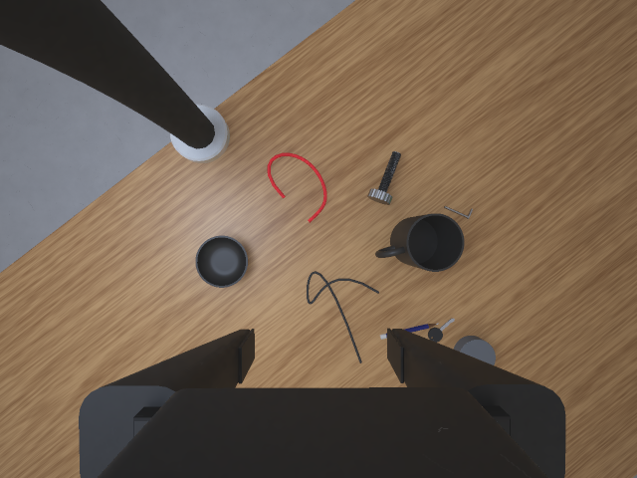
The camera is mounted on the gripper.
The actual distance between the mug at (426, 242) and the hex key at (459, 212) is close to 74mm.
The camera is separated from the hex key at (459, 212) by 553mm.
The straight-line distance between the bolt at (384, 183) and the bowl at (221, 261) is 291mm.
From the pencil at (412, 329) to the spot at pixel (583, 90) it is 496mm.
